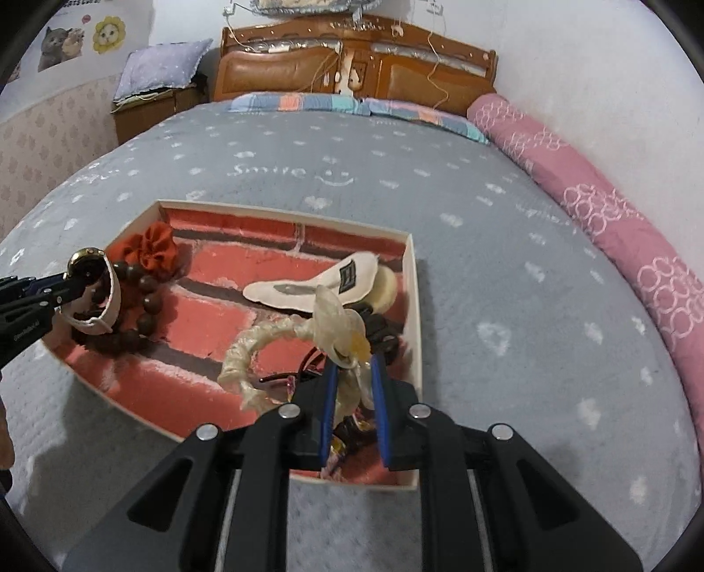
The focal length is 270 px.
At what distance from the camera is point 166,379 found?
160 millimetres

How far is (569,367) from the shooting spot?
20.9 cm

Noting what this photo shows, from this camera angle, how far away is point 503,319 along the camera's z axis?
0.250 meters

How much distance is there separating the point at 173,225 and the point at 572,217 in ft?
2.958

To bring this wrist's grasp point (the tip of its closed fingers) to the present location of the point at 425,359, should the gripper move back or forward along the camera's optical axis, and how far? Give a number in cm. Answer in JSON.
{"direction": "forward", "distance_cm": 8.0}

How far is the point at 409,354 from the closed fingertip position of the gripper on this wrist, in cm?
7.5

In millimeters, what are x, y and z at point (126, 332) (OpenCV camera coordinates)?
(-184, 36, 162)

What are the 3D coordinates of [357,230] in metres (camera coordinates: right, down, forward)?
(0.005, -0.061, 0.283)

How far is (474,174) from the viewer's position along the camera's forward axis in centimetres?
61.7

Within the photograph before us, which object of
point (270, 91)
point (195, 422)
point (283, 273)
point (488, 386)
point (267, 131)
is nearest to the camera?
point (195, 422)

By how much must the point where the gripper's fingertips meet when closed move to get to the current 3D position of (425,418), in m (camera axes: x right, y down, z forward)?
(0.020, 0.002, -0.058)

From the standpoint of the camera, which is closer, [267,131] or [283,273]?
[283,273]

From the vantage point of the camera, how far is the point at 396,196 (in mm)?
427

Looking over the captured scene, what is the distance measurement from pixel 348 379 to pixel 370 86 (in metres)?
1.664

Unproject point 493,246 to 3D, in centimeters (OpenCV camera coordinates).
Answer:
(20.3, -6.1, 35.2)

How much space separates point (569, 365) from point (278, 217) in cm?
35.6

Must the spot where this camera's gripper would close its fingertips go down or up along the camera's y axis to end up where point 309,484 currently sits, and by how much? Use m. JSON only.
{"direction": "down", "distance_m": 0.083}

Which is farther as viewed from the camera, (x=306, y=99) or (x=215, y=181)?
(x=306, y=99)

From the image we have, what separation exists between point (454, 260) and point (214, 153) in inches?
22.56

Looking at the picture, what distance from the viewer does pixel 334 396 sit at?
8.6 centimetres

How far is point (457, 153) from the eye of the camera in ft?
2.519

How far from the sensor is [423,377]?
7.78 inches

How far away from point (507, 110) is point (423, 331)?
1422 millimetres

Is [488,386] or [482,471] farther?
[488,386]

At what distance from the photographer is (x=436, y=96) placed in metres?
1.234

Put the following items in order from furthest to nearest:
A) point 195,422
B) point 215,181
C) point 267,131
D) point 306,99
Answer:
point 306,99 → point 267,131 → point 215,181 → point 195,422

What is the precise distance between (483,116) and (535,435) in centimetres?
147.3
